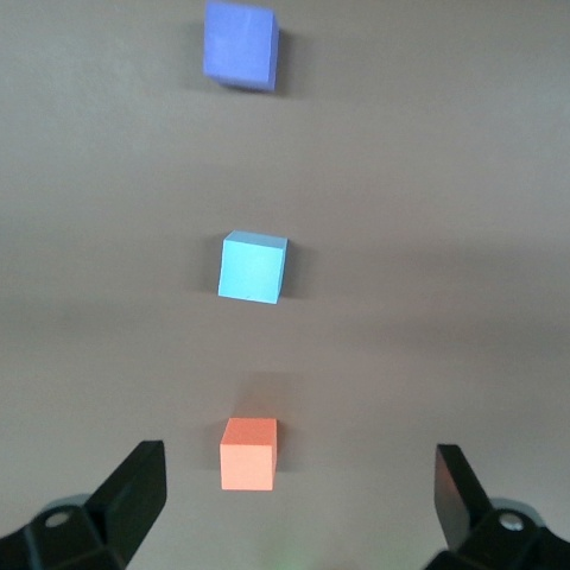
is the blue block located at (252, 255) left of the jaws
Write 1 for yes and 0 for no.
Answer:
1
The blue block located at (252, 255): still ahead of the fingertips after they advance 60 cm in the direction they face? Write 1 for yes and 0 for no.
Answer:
0
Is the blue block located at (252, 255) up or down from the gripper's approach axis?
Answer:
up
